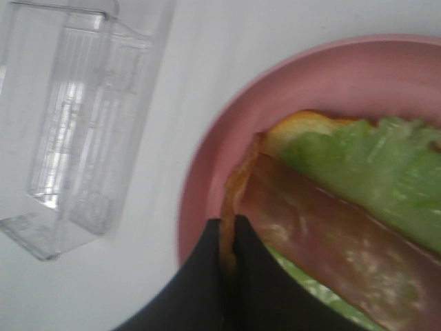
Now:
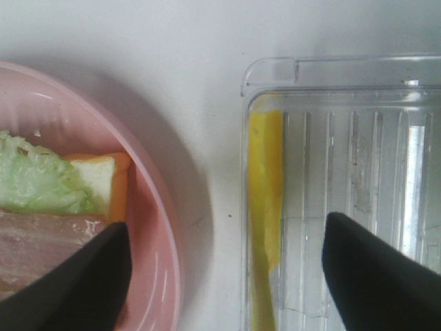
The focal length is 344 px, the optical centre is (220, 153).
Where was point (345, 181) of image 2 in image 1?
out of view
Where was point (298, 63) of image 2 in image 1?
out of view
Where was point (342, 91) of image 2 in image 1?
out of view
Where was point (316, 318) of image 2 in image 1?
out of view
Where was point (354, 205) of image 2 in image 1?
out of view
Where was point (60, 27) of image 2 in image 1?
out of view
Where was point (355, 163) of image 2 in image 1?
out of view
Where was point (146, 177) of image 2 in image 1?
out of view
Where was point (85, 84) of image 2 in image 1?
out of view
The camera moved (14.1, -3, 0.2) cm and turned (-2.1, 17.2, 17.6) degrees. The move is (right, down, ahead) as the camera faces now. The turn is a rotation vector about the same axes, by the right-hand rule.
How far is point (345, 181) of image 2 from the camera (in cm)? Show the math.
Match in image 1: out of view, so can't triangulate
Depth: about 16.8 cm
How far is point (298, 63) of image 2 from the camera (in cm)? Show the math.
Match in image 1: out of view, so can't triangulate
Depth: about 16.7 cm
